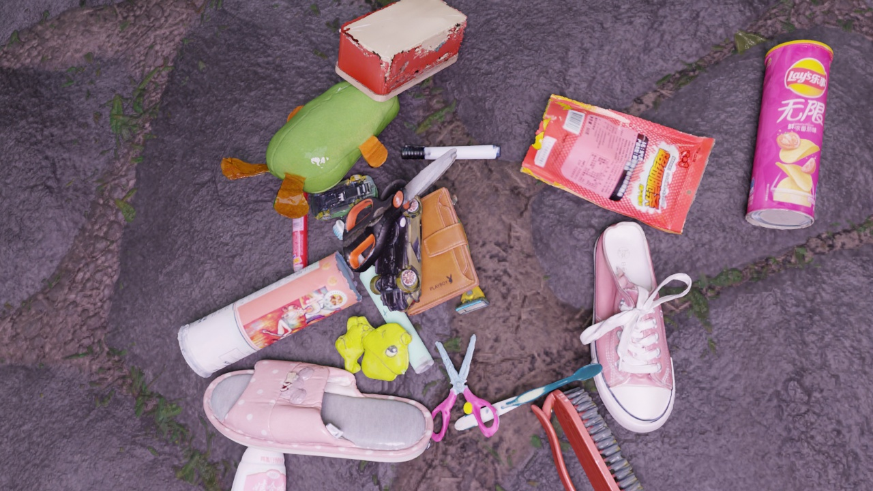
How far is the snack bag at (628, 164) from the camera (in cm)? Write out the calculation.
Opposite edges: (535, 132), (696, 191)
Physical size across the view ≈ 20.9 cm
Size in pixels = √((696 - 535)² + (191 - 132)²) = 171 px
Focal length ≈ 630 px
Distance from the camera = focal length × physical size / size in pixels = 630 × 20.9 / 171 = 77.0 cm
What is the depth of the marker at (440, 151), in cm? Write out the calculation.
Opposite edges: (400, 152), (500, 151)
Physical size across the view ≈ 13.0 cm
Size in pixels = √((500 - 400)² + (152 - 151)²) = 100 px
Distance from the camera = focal length × physical size / size in pixels = 630 × 13.0 / 100 = 81.9 cm
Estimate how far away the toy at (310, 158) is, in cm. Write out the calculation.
Opposite edges: (222, 173), (397, 98)
Physical size across the view ≈ 24.1 cm
Size in pixels = √((397 - 222)² + (173 - 98)²) = 190 px
Distance from the camera = focal length × physical size / size in pixels = 630 × 24.1 / 190 = 79.9 cm
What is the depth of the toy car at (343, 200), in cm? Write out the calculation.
Opposite edges: (310, 213), (374, 182)
Physical size across the view ≈ 9.2 cm
Size in pixels = √((374 - 310)² + (213 - 182)²) = 71 px
Distance from the camera = focal length × physical size / size in pixels = 630 × 9.2 / 71 = 81.6 cm
